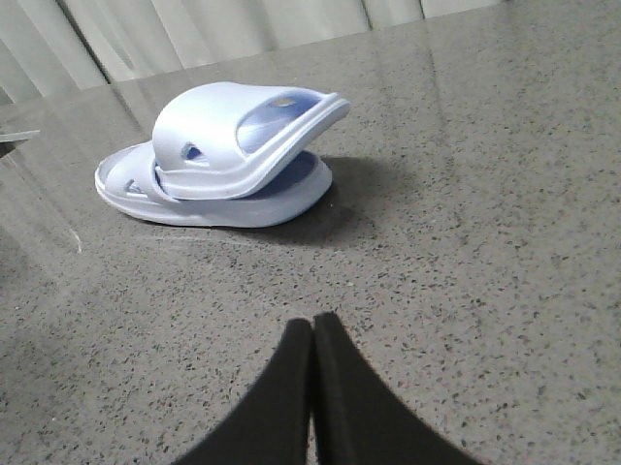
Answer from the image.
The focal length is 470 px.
[request] How much distance separates the camera from point [111, 186]?
[reply] 41.6 cm
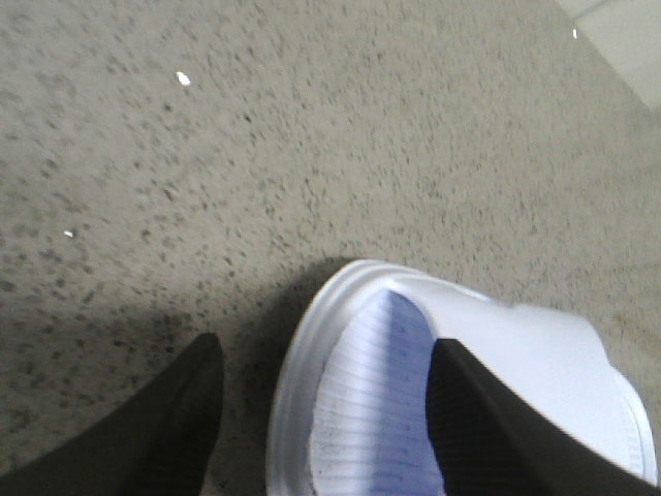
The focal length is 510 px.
[request] How much distance separates the camera from point [467, 104]?
[reply] 28.2 cm
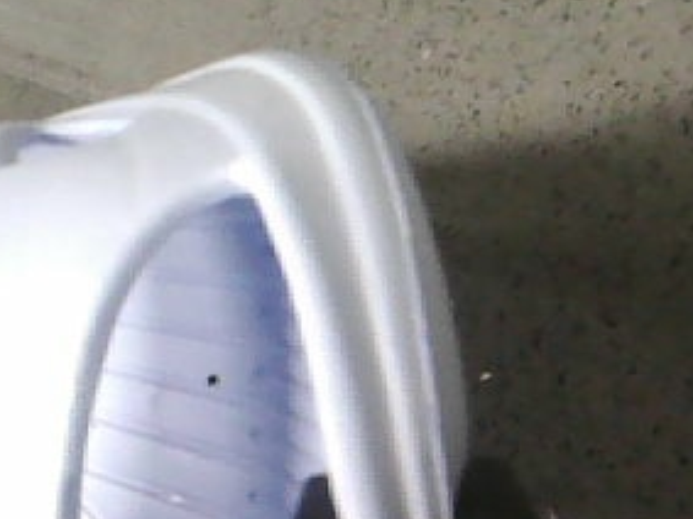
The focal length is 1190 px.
[request] How much distance separates the camera from point [15, 258]?
[reply] 13.8 cm
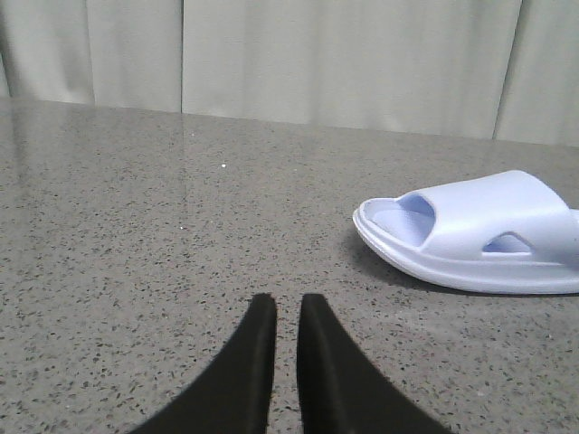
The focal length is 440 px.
[request] How much distance separates the camera from point [147, 24]?
[reply] 57.2 cm
